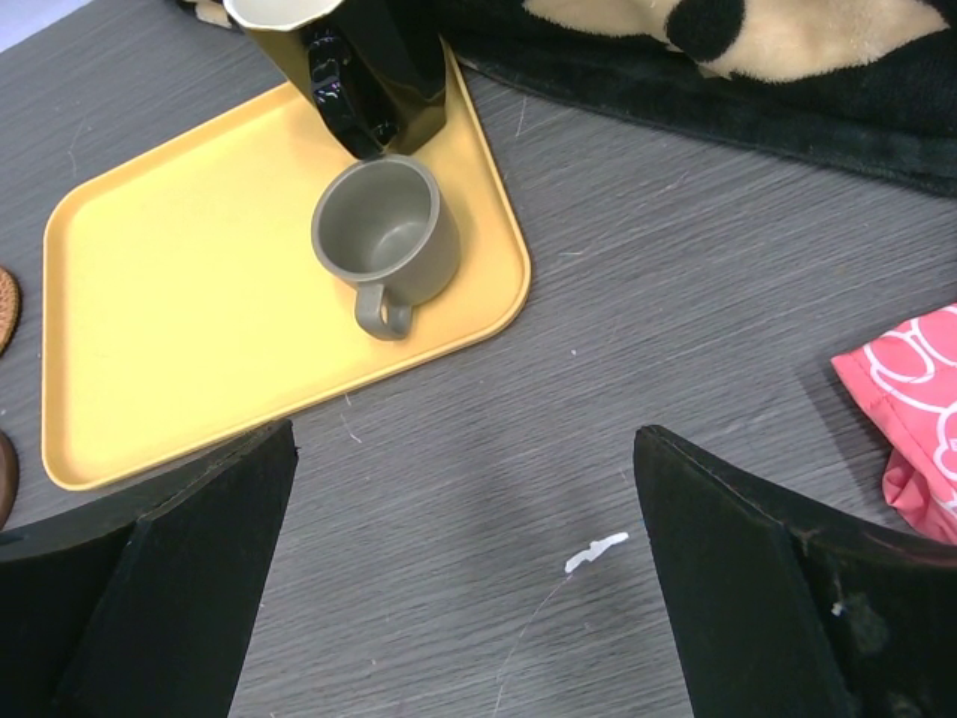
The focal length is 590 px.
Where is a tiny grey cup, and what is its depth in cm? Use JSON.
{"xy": [382, 232], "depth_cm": 31.9}
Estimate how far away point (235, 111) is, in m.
0.386
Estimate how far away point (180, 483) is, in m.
0.100
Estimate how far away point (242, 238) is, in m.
0.364
